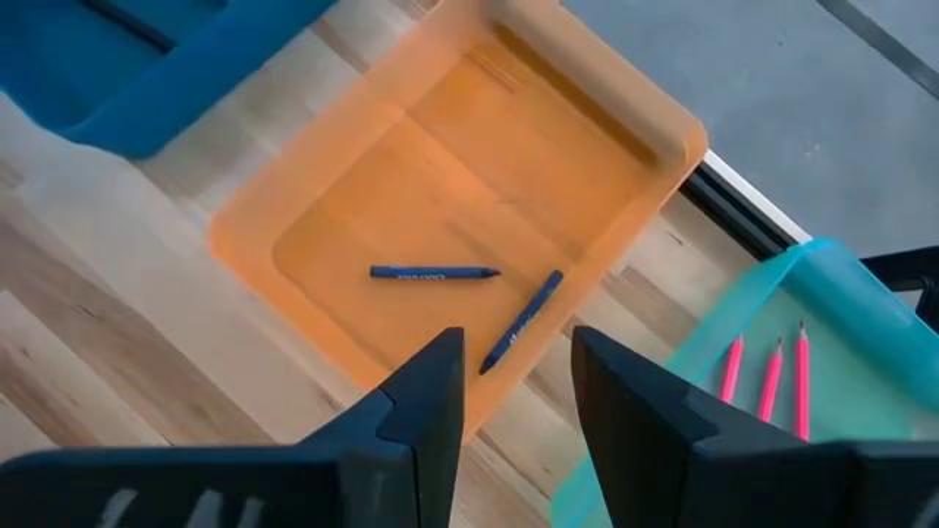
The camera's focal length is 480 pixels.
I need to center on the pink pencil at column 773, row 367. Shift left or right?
Right
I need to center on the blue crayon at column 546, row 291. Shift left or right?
Right
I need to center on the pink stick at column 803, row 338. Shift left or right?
Right
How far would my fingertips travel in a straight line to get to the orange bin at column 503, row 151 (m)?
0.263 m
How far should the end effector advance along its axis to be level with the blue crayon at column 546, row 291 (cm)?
21.1 cm
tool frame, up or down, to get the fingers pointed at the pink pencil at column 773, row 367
Down
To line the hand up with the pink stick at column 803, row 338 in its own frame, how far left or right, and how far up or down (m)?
Right 0.225 m; down 0.116 m
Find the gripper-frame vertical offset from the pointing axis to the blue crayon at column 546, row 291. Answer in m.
Down 0.080 m
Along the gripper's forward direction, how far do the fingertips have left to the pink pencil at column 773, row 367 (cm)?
19.6 cm
